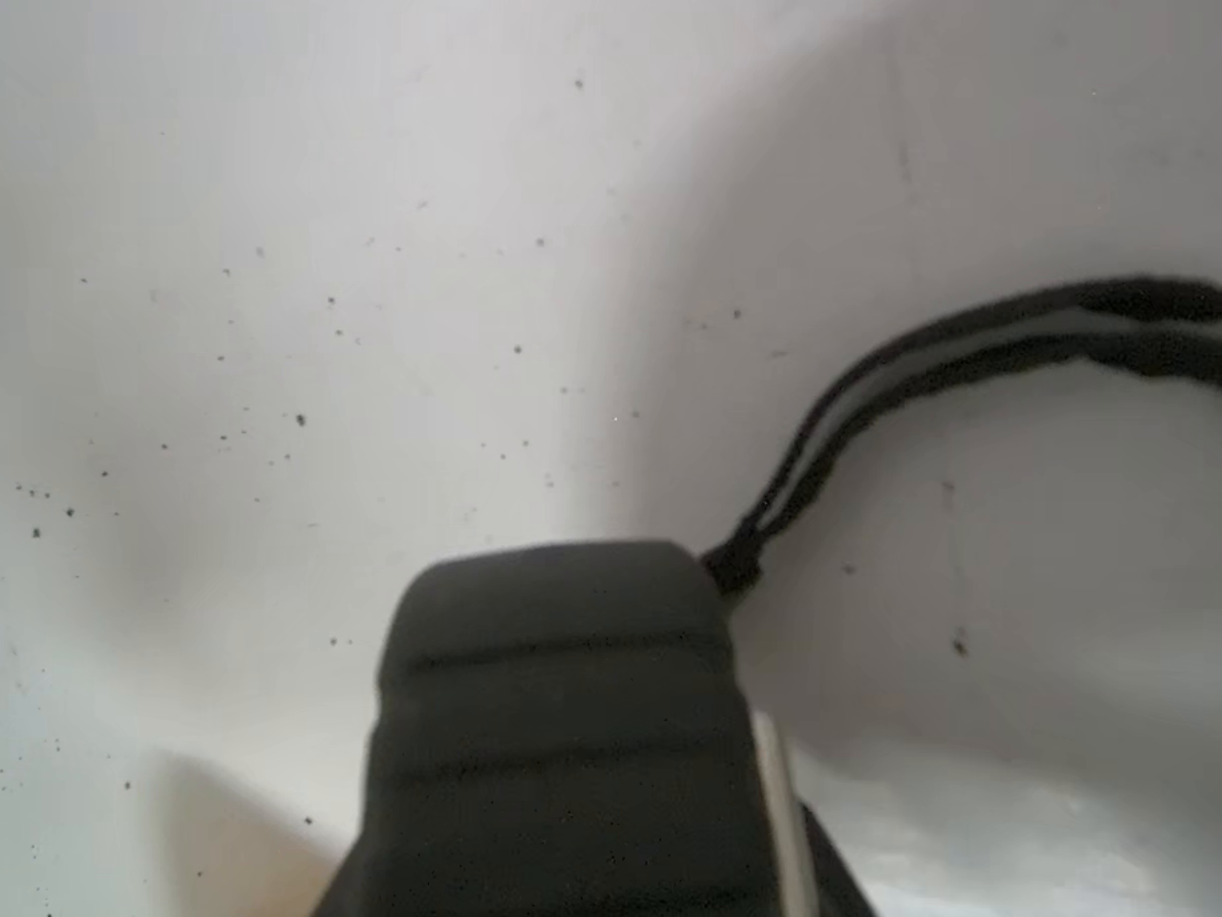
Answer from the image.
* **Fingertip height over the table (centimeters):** 3.7
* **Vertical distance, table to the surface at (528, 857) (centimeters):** 5.6
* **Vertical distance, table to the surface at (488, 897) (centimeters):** 5.9
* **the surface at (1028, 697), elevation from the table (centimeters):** 0.0
